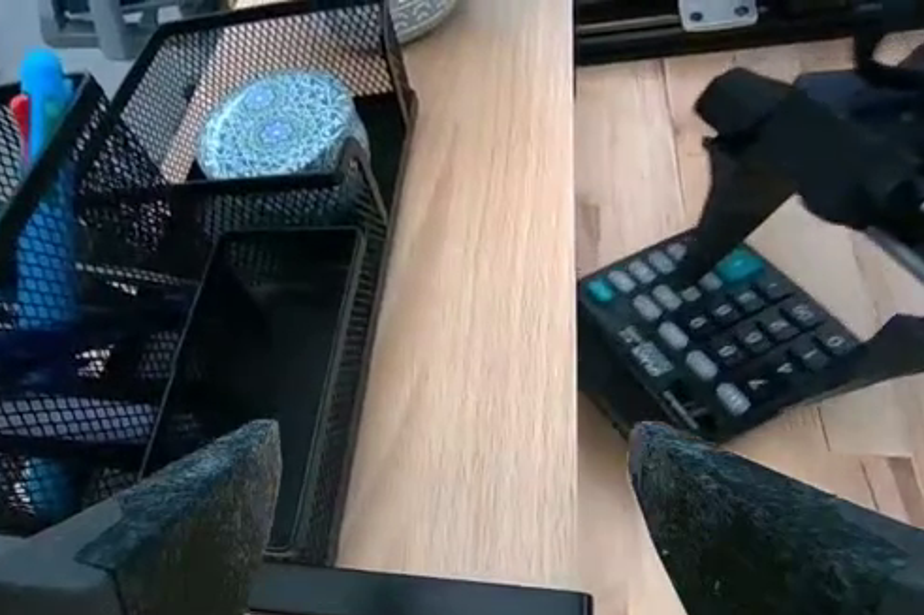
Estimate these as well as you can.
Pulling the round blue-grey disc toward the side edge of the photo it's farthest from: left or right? right
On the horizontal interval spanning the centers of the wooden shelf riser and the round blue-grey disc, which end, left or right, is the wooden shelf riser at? right
